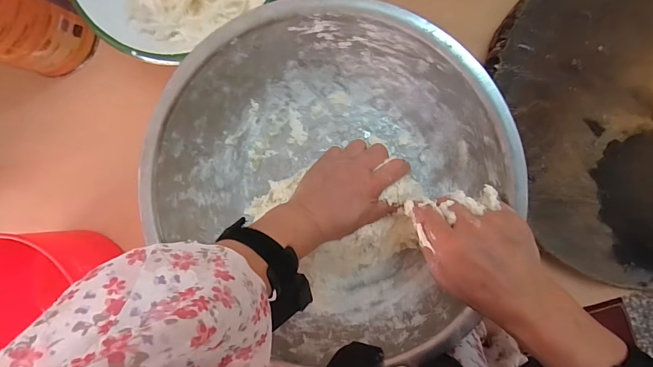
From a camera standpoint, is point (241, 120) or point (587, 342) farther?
point (241, 120)

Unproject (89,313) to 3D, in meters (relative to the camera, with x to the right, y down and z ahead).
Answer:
(-0.120, 0.066, 0.185)

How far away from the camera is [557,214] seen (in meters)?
0.34

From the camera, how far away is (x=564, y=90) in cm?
32.1

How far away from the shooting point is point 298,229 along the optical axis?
316mm

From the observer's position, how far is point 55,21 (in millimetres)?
401

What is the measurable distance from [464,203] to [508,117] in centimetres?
7.8

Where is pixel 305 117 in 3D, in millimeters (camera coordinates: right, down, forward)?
(-24, -77, 413)

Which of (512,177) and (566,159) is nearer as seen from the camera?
(512,177)

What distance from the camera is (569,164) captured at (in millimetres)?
328

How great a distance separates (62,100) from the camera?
1.586 feet

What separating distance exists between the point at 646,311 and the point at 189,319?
1.38m

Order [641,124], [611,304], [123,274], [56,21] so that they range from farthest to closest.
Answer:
[611,304] → [56,21] → [641,124] → [123,274]

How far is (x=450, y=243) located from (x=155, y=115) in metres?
0.28

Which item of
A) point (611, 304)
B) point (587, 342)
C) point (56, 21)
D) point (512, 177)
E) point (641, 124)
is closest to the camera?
point (587, 342)

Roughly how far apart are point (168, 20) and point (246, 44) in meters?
0.09

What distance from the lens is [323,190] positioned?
1.159 feet

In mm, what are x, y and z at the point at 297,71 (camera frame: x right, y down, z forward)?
(-30, -122, 386)

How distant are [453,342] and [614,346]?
0.12 metres

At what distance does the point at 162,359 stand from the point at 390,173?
0.827 ft

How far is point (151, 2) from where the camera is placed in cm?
34.7

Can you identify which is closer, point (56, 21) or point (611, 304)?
point (56, 21)

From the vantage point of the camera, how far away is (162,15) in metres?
0.35
